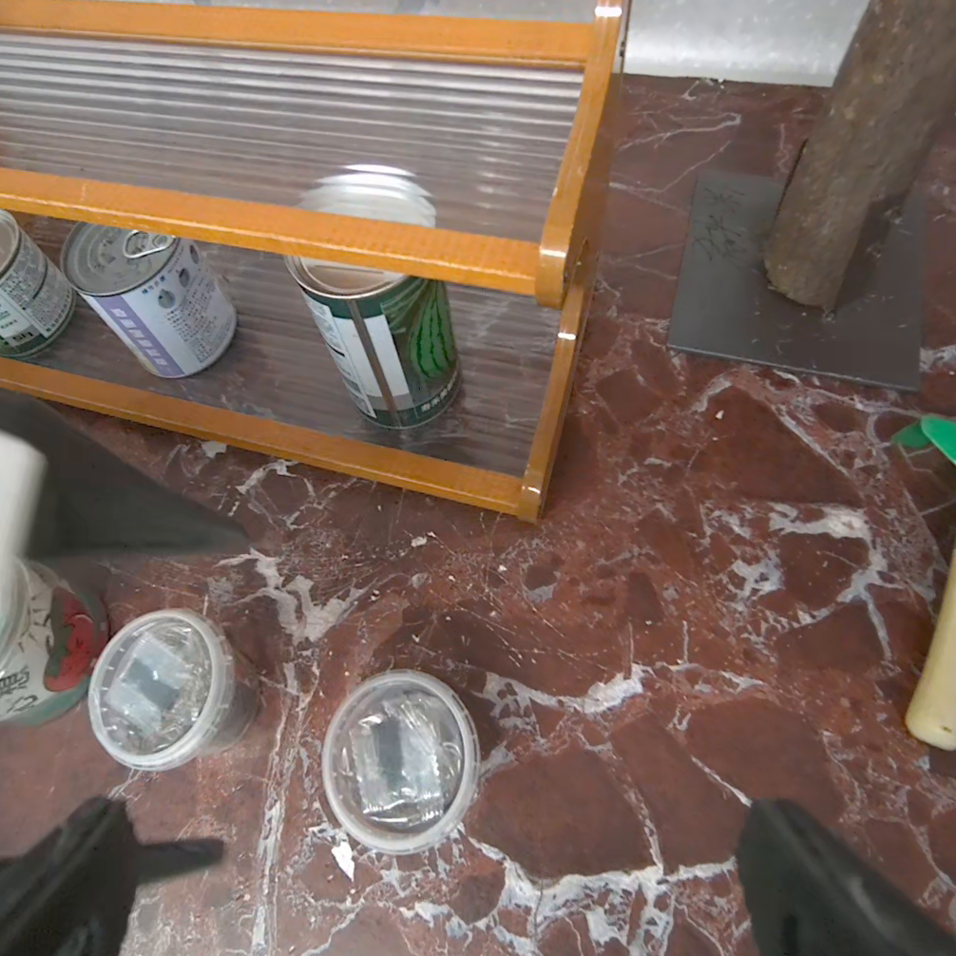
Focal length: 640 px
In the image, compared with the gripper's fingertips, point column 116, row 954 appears lower.
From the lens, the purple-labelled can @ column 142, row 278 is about 15 inches away.
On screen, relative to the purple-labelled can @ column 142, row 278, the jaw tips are lower.
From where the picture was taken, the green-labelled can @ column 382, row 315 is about 12 inches away.
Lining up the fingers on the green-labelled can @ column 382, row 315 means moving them 1 inch to the left and 0 inches up.
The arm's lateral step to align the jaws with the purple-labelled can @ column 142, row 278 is 7 inches to the left.
